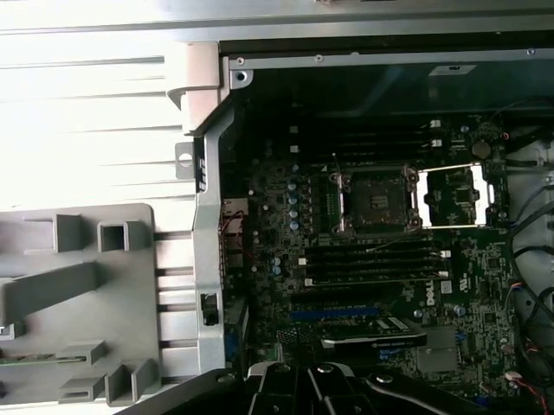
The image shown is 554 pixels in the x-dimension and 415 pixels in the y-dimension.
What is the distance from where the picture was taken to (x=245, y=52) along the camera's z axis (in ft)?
0.705

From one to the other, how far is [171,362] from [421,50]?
0.374m

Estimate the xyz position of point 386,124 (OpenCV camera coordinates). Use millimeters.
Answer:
(119, -93, 366)

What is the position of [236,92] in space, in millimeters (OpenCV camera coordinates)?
(-25, -76, 222)

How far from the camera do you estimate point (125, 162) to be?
381 mm

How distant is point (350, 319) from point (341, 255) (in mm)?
65

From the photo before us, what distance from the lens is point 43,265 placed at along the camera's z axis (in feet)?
1.216

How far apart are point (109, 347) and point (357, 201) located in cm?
31.0

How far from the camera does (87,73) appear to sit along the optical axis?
38.4 cm

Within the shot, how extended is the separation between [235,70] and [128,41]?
244mm

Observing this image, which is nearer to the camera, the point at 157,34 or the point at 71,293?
the point at 71,293

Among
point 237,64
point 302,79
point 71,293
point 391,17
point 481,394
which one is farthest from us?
point 391,17

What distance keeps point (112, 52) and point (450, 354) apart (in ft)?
1.628

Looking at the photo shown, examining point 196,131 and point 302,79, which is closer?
point 196,131

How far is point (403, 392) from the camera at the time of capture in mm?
98

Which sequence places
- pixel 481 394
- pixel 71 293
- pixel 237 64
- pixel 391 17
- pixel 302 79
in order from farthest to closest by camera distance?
pixel 391 17 > pixel 481 394 > pixel 71 293 > pixel 302 79 > pixel 237 64

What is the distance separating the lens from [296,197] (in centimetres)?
36.1

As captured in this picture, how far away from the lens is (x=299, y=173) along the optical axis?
1.190 ft

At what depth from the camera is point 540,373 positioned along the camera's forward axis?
1.176 feet

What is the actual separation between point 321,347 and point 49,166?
34.8 centimetres

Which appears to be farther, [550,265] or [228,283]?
[550,265]

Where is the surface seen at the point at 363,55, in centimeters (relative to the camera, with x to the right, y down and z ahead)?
(5.6, -9.8, 21.6)

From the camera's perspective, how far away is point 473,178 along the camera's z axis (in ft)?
1.073
